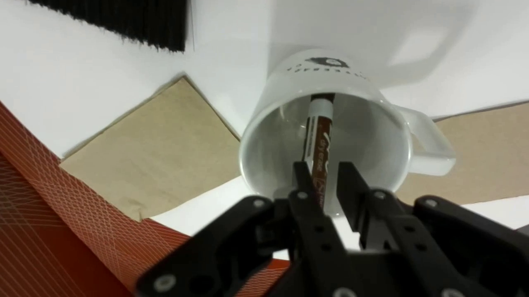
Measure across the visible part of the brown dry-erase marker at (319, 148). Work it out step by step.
Real span ≈ 1.6 cm
Endpoints: (304, 147), (329, 149)
Span in pixels = sqrt((329 - 304)^2 + (149 - 147)^2) = 25 px
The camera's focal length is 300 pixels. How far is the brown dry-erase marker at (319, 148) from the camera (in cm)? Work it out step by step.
Distance = focal length * real span / span in pixels = 300 * 1.6 / 25 = 19.2 cm
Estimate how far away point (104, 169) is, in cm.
30.0
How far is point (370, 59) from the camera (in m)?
0.220
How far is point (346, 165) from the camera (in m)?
0.161
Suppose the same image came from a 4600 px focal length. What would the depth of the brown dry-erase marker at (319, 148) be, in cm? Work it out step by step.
Distance = focal length * real span / span in pixels = 4600 * 1.6 / 25 = 294.4 cm
